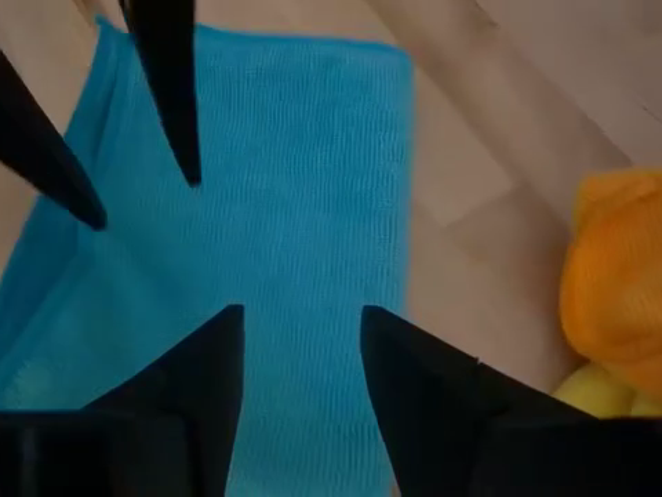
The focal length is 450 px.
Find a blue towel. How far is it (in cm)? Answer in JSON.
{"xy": [277, 240], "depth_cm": 19.3}
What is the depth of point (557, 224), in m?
0.192
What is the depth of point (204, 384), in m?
0.067
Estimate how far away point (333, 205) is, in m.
0.197
